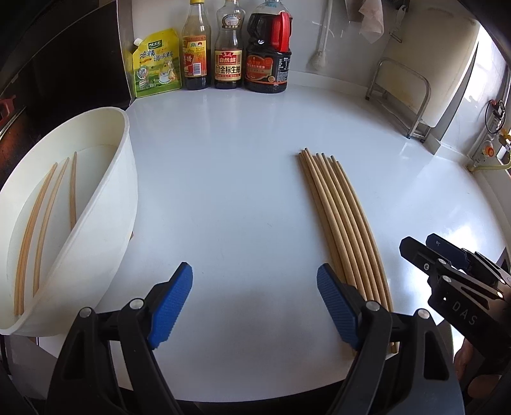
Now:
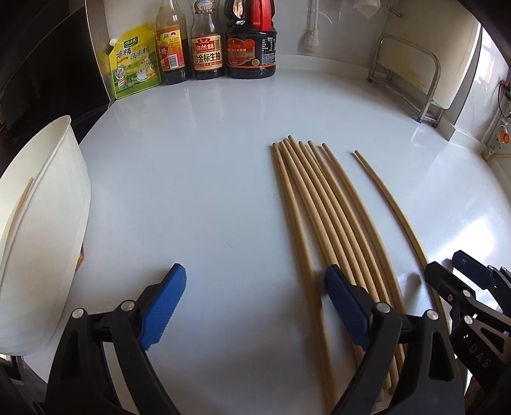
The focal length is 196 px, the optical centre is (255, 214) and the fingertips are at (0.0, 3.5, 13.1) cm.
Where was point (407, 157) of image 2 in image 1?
[395, 168]
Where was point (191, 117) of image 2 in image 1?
[210, 123]
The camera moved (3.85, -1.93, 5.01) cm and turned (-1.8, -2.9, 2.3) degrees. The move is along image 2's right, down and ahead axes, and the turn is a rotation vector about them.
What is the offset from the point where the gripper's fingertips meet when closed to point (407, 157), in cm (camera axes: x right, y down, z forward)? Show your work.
Match in image 1: (395, 168)
Lens distortion: too large to triangulate
Depth ≈ 19.5 cm
Right of the camera ≈ 20.4 cm
Down from the camera ≈ -7.6 cm
From the fingertips = (right, down, depth) − fingertips = (20.4, -7.6, 19.5) − (0.0, 3.5, 13.1) = (20.4, -11.1, 6.4) cm
Between the fingers? no
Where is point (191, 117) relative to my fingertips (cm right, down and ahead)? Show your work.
Match in image 1: (210, 123)
Lens distortion: too large to triangulate
Depth ≈ 22.8 cm
Right of the camera ≈ -8.5 cm
Down from the camera ≈ -12.8 cm
From the fingertips = (right, down, depth) − fingertips = (-8.5, -12.8, 22.8) − (0.0, 3.5, 13.1) = (-8.5, -16.3, 9.7) cm
Between the fingers? no
